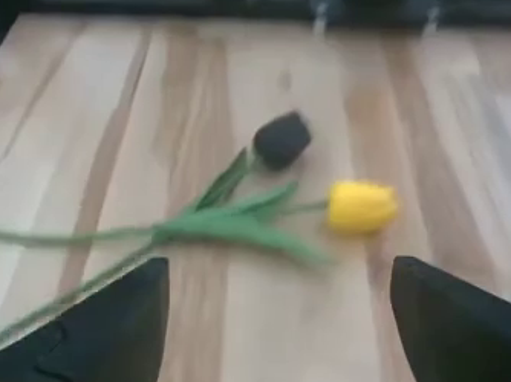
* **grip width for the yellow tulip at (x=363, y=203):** 44 mm.
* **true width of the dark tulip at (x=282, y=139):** 41 mm.
